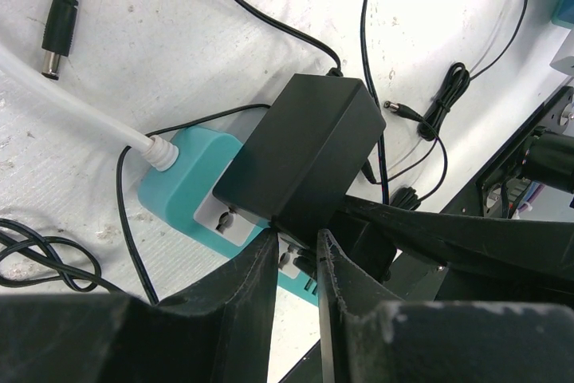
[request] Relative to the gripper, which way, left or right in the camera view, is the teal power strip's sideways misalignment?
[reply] left
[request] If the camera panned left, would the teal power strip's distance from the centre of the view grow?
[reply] no
